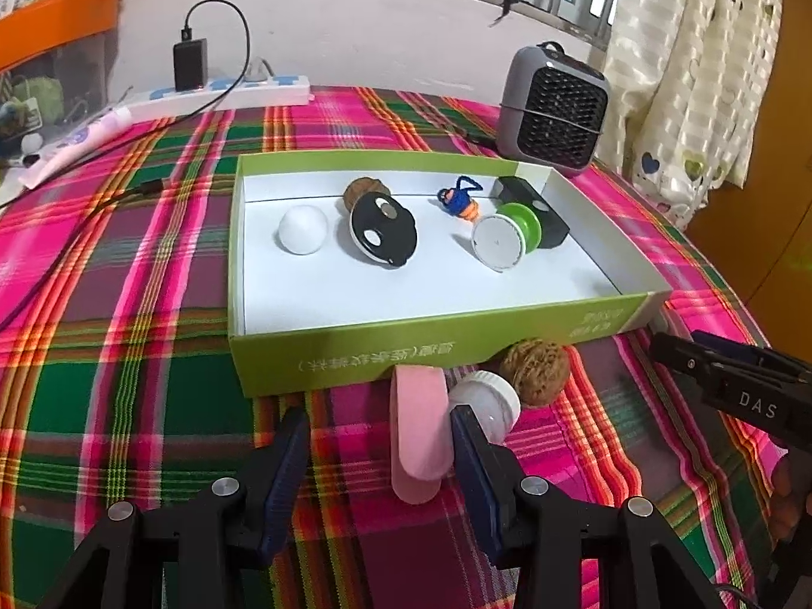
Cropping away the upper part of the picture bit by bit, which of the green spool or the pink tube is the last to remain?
the pink tube
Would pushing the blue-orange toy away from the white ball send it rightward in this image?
yes
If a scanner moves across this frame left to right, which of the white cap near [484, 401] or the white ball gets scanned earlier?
the white ball
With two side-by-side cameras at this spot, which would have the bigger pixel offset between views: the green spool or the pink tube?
the pink tube
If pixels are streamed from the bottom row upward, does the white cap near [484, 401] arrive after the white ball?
no
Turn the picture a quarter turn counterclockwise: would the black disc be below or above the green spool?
below
